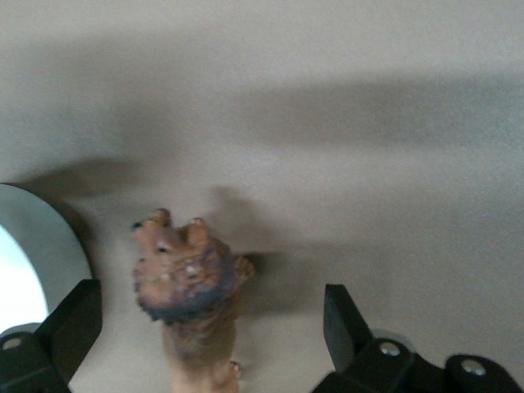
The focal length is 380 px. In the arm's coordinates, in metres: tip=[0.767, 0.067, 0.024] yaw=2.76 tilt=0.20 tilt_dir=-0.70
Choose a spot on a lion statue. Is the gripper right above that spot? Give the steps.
Lion statue: pixel (186, 277)
Going straight down, the gripper lands at: (213, 305)
Error right in the picture ≈ 0.004 m
Error up in the picture ≈ 0.028 m
Picture right, in the arm's axes = (cos(yaw), sin(yaw)) = (cos(2.76), sin(2.76)) = (-0.928, 0.372)
Picture up, in the arm's axes = (-sin(yaw), cos(yaw)) = (-0.372, -0.928)
Move = error right * picture right + error up * picture up = 0.004 * (-0.928, 0.372) + 0.028 * (-0.372, -0.928) = (-0.014, -0.024) m
Goal = tip + move = (0.767, 0.067) + (-0.014, -0.024) = (0.753, 0.043) m
Distance to move = sqrt((-0.014)^2 + (-0.024)^2) = 0.028 m
Lined up (within 0.02 m)? 0.028 >= 0.02, so no
